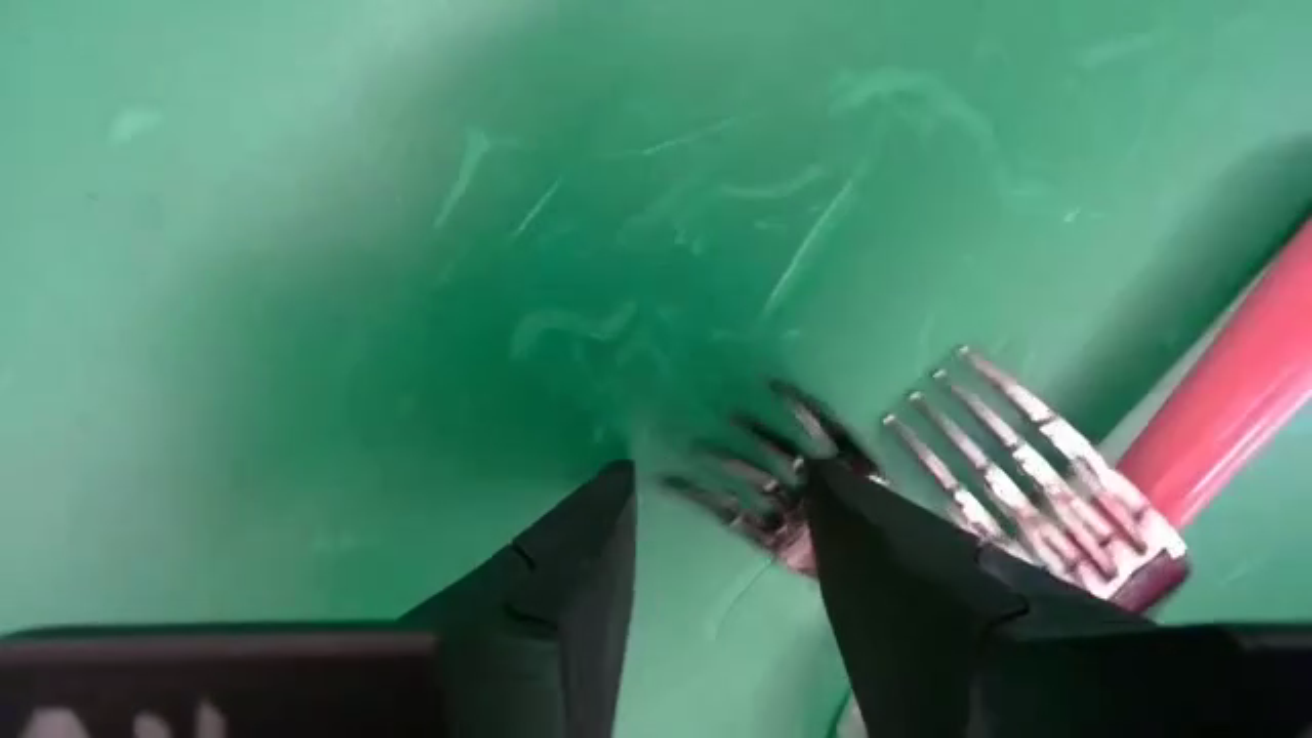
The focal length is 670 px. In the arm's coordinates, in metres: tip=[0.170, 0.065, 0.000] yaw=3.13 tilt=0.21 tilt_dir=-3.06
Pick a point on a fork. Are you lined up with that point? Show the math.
Fork: pixel (1077, 523)
Where the gripper would land: (718, 481)
Offset right in the picture ≈ 0.054 m
Offset up in the picture ≈ -0.003 m
Picture right, in the arm's axes = (cos(yaw), sin(yaw)) = (cos(3.13), sin(3.13)) = (-1.000, 0.012)
Picture up, in the arm's axes = (-sin(yaw), cos(yaw)) = (-0.012, -1.000)
Move = offset right × picture right + offset up × picture up = 0.054 × (-1.000, 0.012) + (-0.003) × (-0.012, -1.000) = (-0.054, 0.004) m
Goal = tip + move = (0.170, 0.065) + (-0.054, 0.004) = (0.116, 0.069) m
Distance to move = √((-0.054)² + 0.004²) = 0.054 m
Lined up (within 0.02 m)? 0.054 ≥ 0.02, so no
